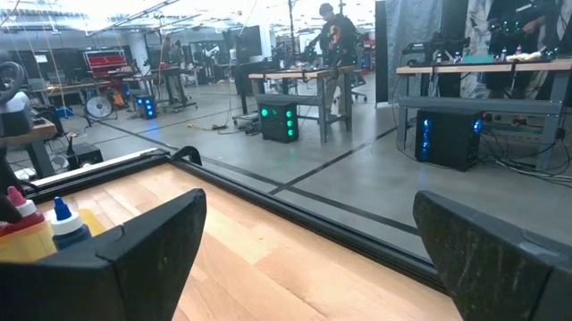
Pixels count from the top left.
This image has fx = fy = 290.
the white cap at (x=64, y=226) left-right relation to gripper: left
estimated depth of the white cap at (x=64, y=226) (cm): 31.9
